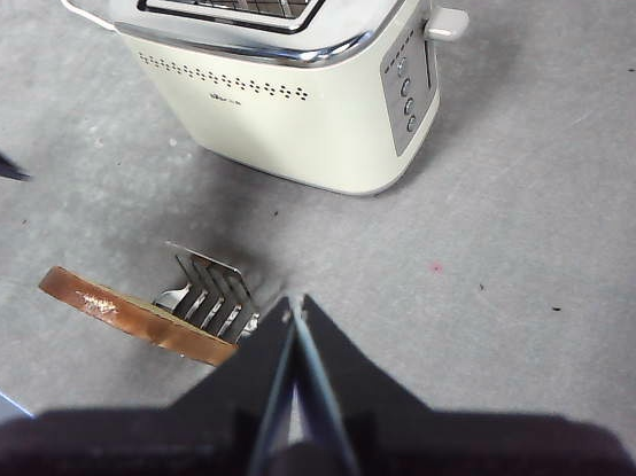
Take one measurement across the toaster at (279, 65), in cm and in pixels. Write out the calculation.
Physical size ≈ 24.6 cm
Endpoints: (141, 65), (436, 65)
Size in the image = 436 − 141 = 295 px
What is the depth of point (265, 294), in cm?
44.8
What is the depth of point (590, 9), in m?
0.512
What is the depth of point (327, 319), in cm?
11.4
